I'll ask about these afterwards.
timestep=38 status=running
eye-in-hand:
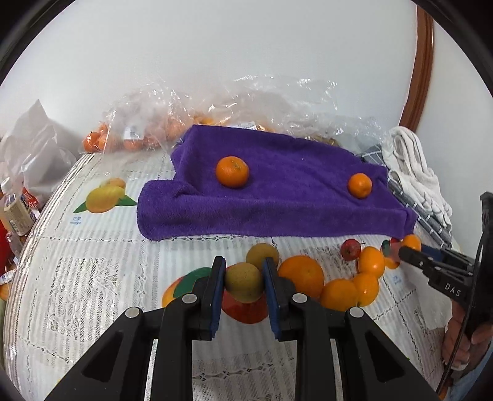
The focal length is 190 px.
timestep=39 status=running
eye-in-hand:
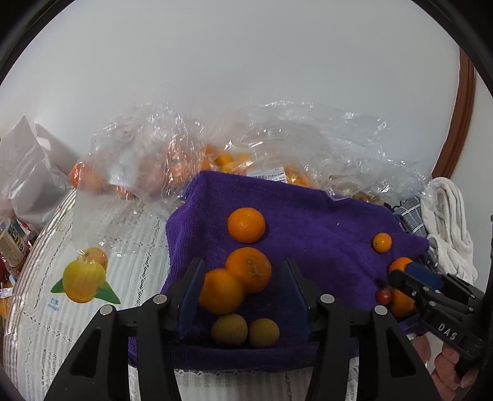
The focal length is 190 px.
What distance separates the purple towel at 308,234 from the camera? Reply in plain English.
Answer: The purple towel at 308,234 sits 9.2 inches from the camera.
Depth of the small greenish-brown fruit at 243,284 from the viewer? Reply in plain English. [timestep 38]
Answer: The camera sees the small greenish-brown fruit at 243,284 at a depth of 4.0 inches.
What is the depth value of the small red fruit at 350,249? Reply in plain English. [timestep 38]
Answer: From where the picture was taken, the small red fruit at 350,249 is about 6.9 inches away.
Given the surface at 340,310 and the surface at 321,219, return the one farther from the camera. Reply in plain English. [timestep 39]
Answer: Given the surface at 340,310 and the surface at 321,219, the farther one from the lens is the surface at 321,219.
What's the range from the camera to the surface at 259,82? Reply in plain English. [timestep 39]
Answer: The photo places the surface at 259,82 at a depth of 10.2 inches.
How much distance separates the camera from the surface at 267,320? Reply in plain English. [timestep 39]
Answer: From where the picture was taken, the surface at 267,320 is about 5.0 inches away.
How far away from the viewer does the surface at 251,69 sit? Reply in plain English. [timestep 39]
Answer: The range from the camera to the surface at 251,69 is 9.5 inches.
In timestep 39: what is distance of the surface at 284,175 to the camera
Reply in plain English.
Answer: The range from the camera to the surface at 284,175 is 10.6 inches.
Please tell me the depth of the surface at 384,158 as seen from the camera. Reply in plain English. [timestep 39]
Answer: From the look of it, the surface at 384,158 is 10.4 inches from the camera.
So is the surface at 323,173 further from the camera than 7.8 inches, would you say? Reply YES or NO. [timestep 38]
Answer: YES
